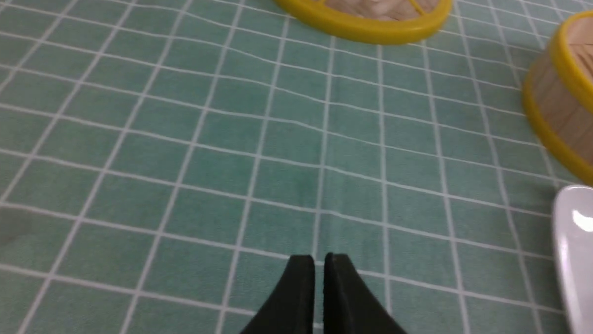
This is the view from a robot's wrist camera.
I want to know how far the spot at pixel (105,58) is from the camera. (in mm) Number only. 382
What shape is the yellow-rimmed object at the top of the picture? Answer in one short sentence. It looks round, though its top is cut off by the edge of the picture.
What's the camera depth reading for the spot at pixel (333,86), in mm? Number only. 409
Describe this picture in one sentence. A dark gripper points over a green surface with a pale grid pattern, with yellow-rimmed round containers at the top and right and part of a whitish dish at the right edge.
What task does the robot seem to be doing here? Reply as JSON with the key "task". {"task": "probably handling the round containers or the pale dish on the table, though nothing is visibly being held"}
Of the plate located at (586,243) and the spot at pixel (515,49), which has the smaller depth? plate located at (586,243)
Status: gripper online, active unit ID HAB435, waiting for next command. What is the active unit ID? HAB435
